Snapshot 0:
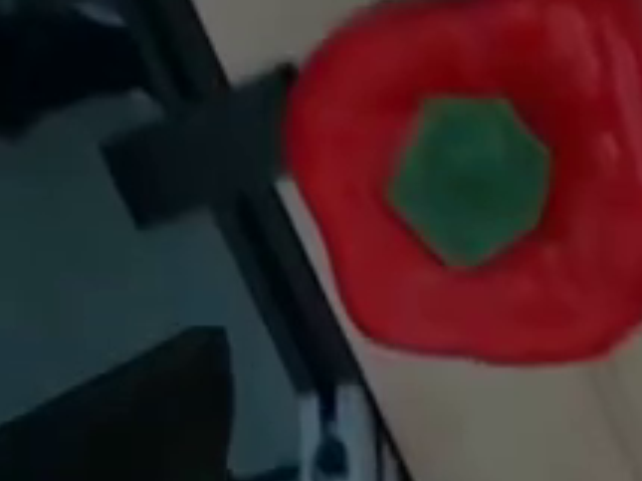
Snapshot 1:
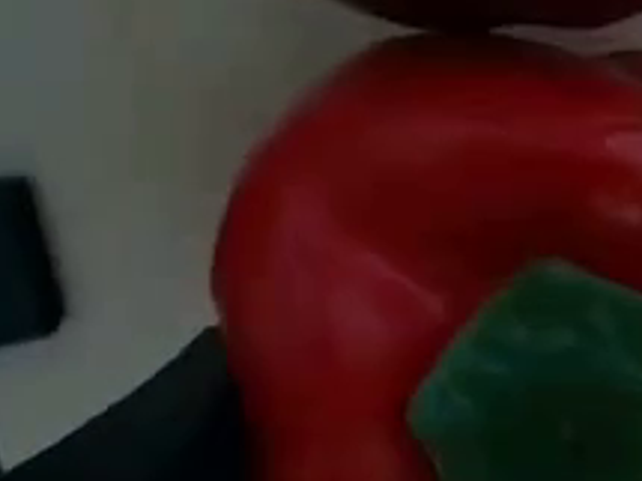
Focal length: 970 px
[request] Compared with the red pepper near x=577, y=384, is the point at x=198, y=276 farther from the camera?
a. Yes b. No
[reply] a. Yes
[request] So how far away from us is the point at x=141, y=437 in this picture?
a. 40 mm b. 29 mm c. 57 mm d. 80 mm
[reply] d. 80 mm
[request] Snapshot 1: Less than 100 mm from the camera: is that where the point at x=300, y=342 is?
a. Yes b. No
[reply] a. Yes
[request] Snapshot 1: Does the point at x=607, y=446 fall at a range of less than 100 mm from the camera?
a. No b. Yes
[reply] b. Yes
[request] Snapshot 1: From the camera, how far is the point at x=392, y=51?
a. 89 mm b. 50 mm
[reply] a. 89 mm
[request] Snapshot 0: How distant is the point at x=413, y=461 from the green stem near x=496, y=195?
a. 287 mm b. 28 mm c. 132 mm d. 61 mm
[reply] c. 132 mm
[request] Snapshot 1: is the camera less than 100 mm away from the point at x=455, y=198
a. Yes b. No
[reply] a. Yes
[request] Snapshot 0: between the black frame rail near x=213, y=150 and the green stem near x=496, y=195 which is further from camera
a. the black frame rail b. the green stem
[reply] a. the black frame rail
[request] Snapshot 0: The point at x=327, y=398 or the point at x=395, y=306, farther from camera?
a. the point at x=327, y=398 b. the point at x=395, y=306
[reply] a. the point at x=327, y=398
